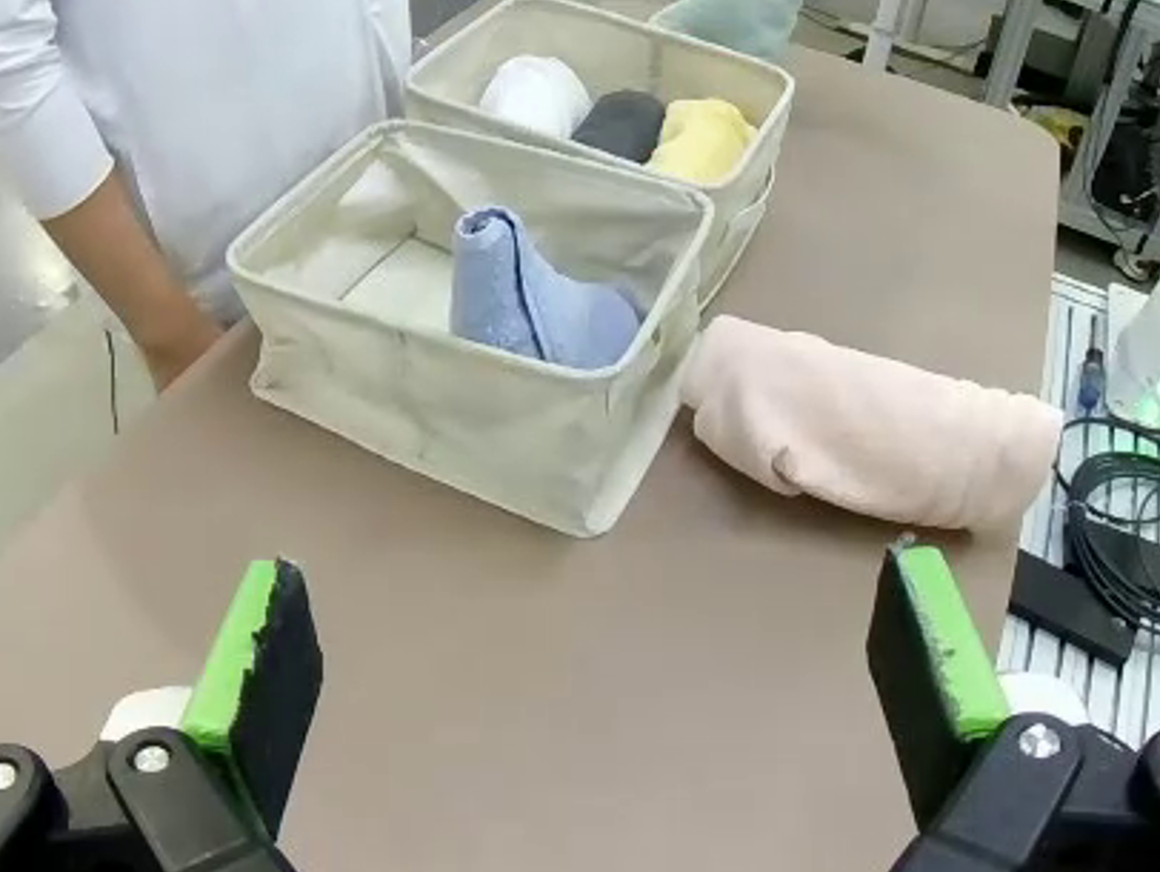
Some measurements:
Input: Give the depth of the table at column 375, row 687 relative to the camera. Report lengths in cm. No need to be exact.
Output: 56 centimetres.
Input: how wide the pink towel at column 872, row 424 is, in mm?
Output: 102 millimetres.
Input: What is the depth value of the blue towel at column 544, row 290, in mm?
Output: 628 millimetres.
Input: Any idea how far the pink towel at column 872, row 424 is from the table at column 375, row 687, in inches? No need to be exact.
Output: 14 inches.
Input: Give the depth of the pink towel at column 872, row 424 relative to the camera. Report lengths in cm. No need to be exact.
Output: 64 centimetres.
